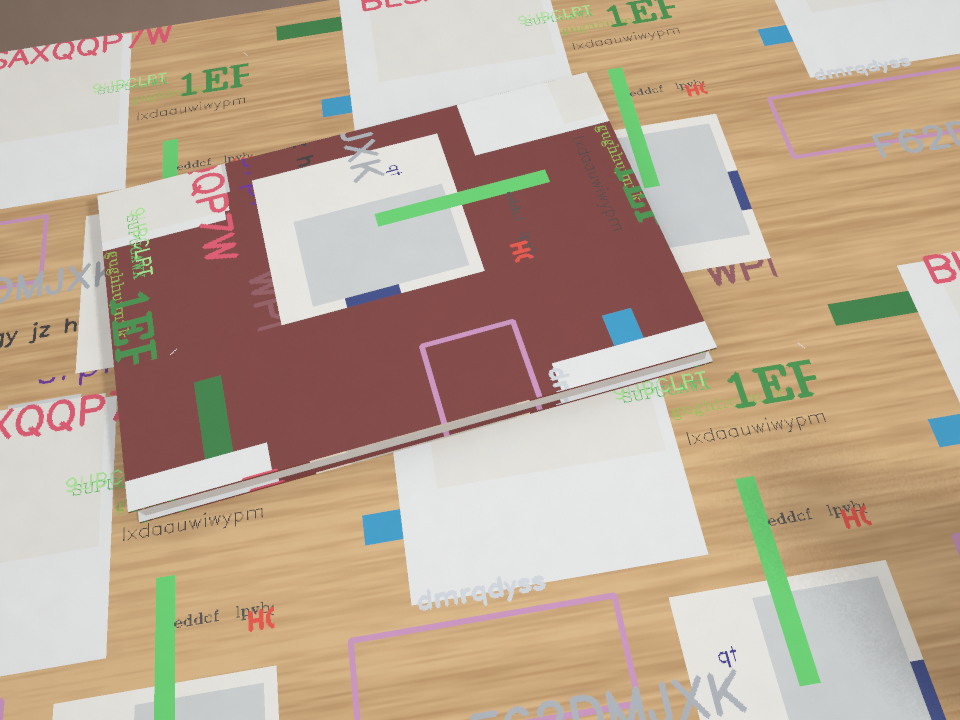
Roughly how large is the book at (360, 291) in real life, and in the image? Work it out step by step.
Real span ≈ 17.6 cm
Opposite edges: (113, 361), (651, 210)
Apparent span = √((651 − 113)² + (361 − 210)²) = 559 px
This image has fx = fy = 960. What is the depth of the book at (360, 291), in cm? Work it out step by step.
Distance = focal length × real span ÷ apparent span = 960 × 17.6 ÷ 559 = 30.2 cm
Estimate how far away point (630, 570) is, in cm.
26.2
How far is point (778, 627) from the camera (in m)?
0.25
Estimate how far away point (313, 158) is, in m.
0.33
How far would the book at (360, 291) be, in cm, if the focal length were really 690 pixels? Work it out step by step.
Distance = focal length × real span ÷ apparent span = 690 × 17.6 ÷ 559 = 21.7 cm
